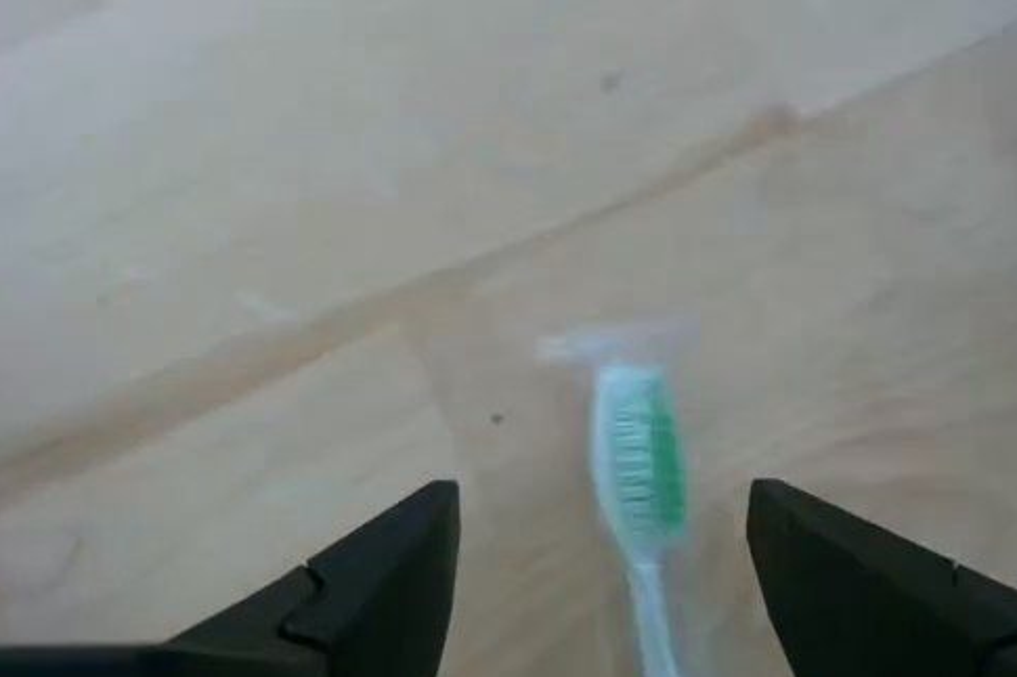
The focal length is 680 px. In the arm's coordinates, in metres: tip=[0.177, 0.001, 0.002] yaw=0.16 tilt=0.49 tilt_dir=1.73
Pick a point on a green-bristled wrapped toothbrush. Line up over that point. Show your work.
Green-bristled wrapped toothbrush: pixel (638, 472)
Going straight down, the gripper lands at: (592, 499)
Gap right in the picture ≈ 0.009 m
Gap up in the picture ≈ 0.006 m
Picture right, in the arm's axes = (cos(yaw), sin(yaw)) = (cos(0.16), sin(0.16)) = (0.987, 0.159)
Picture up, in the arm's axes = (-sin(yaw), cos(yaw)) = (-0.159, 0.987)
Move = gap right * picture right + gap up * picture up = 0.009 * (0.987, 0.159) + 0.006 * (-0.159, 0.987) = (0.008, 0.007) m
Target = tip + move = (0.177, 0.001) + (0.008, 0.007) = (0.185, 0.008) m
Length of the move = sqrt(0.008^2 + 0.007^2) = 0.011 m
Lined up already (within 0.02 m)? 0.011 < 0.02, so yes
